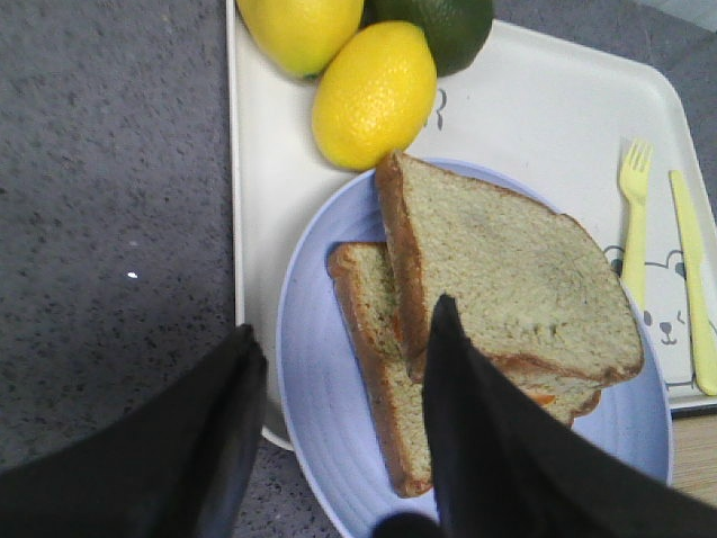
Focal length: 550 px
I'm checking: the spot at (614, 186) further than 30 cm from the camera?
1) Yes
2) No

1)

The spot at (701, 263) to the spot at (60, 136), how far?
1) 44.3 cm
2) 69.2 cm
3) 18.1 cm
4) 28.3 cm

1)

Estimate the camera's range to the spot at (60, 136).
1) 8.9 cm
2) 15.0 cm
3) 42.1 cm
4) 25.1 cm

4)

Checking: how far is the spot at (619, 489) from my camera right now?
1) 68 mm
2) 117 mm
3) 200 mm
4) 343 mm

1)

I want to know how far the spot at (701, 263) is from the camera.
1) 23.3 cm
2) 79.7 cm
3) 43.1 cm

3)

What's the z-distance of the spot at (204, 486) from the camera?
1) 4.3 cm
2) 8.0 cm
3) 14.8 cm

2)

